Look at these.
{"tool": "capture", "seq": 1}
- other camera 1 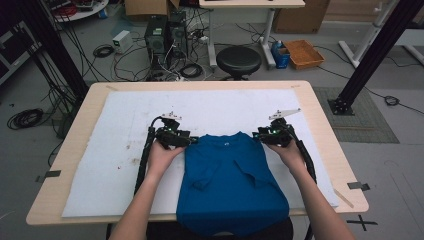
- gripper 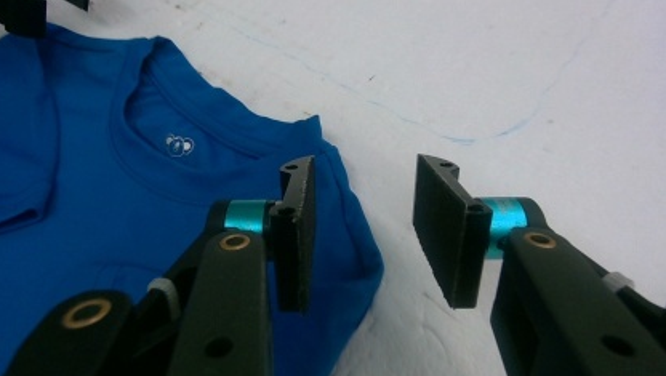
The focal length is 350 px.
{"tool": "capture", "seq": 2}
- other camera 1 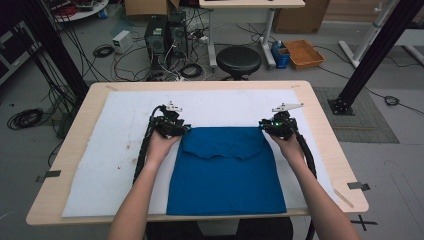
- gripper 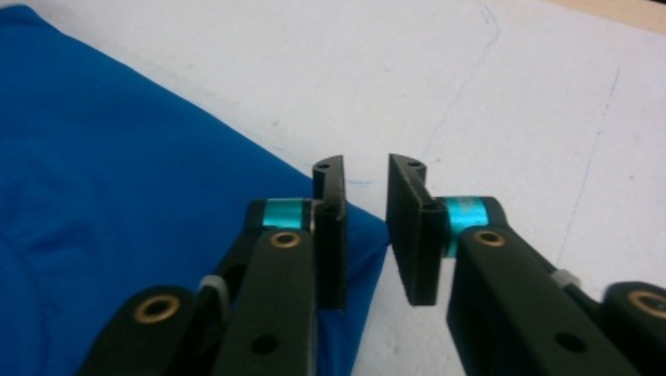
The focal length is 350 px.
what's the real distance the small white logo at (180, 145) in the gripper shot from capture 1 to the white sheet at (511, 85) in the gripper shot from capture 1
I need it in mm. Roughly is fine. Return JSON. {"estimate_mm": 163}
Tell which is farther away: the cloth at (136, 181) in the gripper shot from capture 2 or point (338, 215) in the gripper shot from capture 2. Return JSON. {"estimate": "cloth at (136, 181) in the gripper shot from capture 2"}
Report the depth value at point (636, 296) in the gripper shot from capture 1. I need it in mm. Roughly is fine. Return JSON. {"estimate_mm": 61}
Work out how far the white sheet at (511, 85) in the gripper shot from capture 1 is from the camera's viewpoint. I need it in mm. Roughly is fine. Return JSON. {"estimate_mm": 170}
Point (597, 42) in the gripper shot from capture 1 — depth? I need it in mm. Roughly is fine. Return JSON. {"estimate_mm": 177}
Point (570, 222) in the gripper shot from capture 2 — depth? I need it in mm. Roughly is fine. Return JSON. {"estimate_mm": 152}
